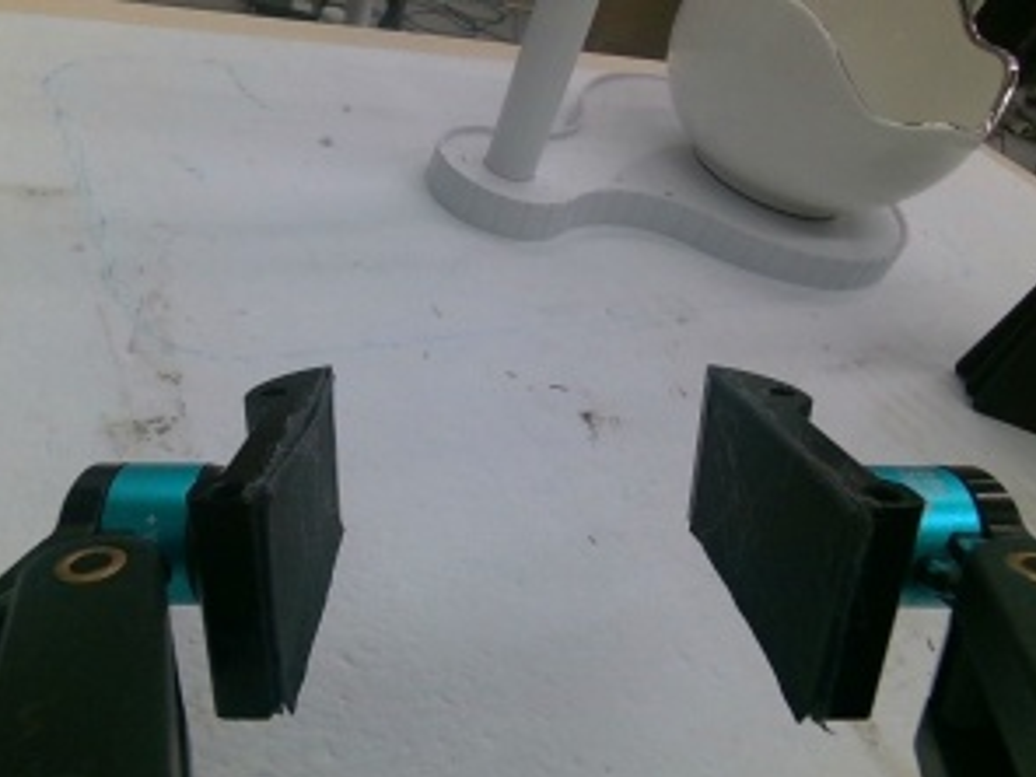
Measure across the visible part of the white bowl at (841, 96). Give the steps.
Actual span ≈ 12.7 cm
Opposite edges: (677, 108), (1002, 108)
Span in the image = 1002 - 677 = 325 px
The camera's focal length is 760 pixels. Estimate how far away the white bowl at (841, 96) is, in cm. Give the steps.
Distance = focal length × actual span / span in the image = 760 × 12.7 / 325 = 29.7 cm
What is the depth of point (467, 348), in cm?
22.9
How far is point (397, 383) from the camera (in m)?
0.21
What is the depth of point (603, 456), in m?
0.21
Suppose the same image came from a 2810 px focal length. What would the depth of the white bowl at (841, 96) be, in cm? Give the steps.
Distance = focal length × actual span / span in the image = 2810 × 12.7 / 325 = 109.8 cm
